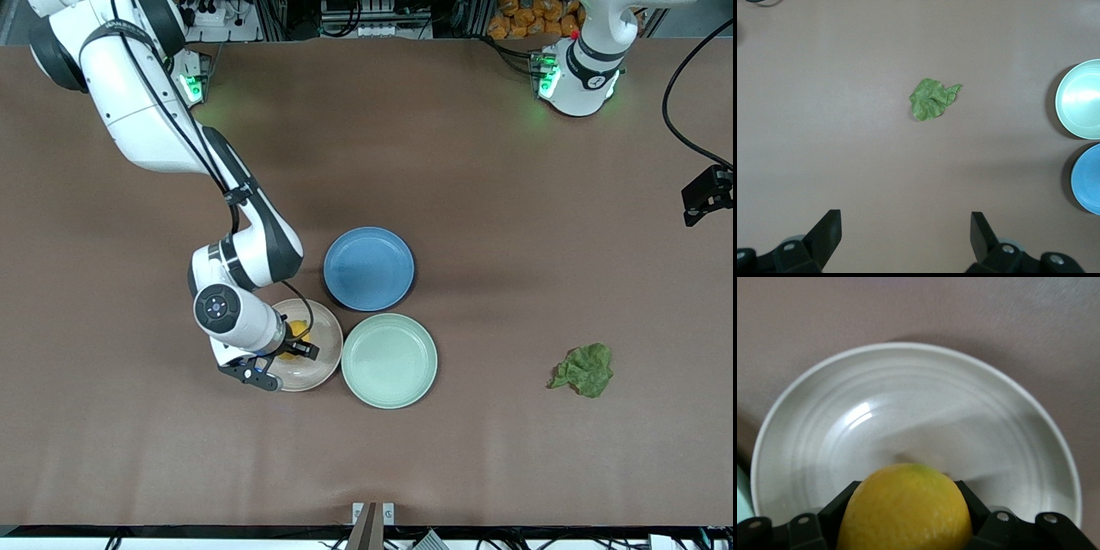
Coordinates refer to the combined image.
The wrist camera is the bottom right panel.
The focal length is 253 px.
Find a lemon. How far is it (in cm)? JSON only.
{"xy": [905, 507], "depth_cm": 10.3}
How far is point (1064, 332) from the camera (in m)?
0.143
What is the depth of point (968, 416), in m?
0.152
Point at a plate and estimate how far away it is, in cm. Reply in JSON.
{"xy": [910, 400], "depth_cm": 15.4}
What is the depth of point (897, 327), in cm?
15.5
